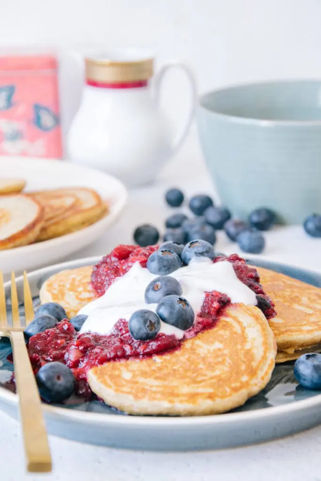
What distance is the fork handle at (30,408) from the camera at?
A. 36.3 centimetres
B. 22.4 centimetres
A
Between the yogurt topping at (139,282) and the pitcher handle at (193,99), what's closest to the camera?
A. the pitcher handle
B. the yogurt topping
B
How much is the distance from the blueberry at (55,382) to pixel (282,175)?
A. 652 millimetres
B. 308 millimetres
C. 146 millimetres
B
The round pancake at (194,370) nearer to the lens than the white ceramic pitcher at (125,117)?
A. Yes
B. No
A
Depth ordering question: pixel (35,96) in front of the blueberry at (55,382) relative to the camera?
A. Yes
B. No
B
